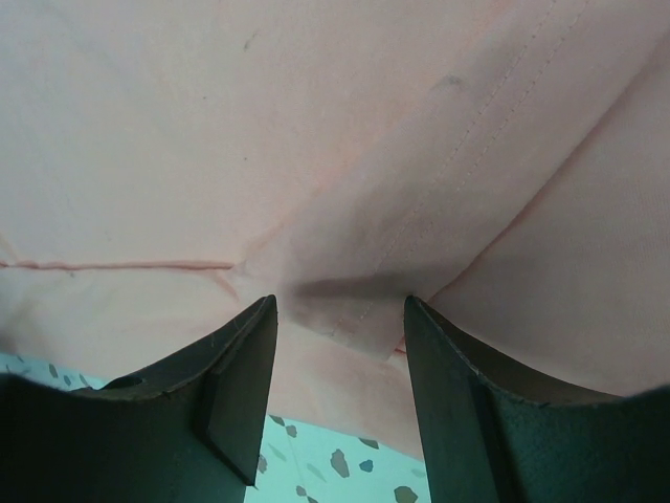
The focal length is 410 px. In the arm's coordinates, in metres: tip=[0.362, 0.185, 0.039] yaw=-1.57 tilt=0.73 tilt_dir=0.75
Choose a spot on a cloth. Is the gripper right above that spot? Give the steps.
Cloth: pixel (340, 157)
Going straight down, the gripper lands at: (370, 283)
Gap right in the image: about -0.015 m
Gap up in the image: about 0.050 m
Image right, in the arm's axes = (cos(yaw), sin(yaw)) = (cos(-1.57), sin(-1.57)) = (0.001, -1.000)
Image up, in the arm's axes = (-sin(yaw), cos(yaw)) = (1.000, 0.001)
Move = gap right * image right + gap up * image up = -0.015 * (0.001, -1.000) + 0.050 * (1.000, 0.001) = (0.050, 0.015) m
Goal = tip + move = (0.362, 0.185) + (0.050, 0.015) = (0.412, 0.200) m
Length of the move = sqrt(0.050^2 + 0.015^2) = 0.052 m
Lined up (within 0.02 m)? 0.052 >= 0.02, so no
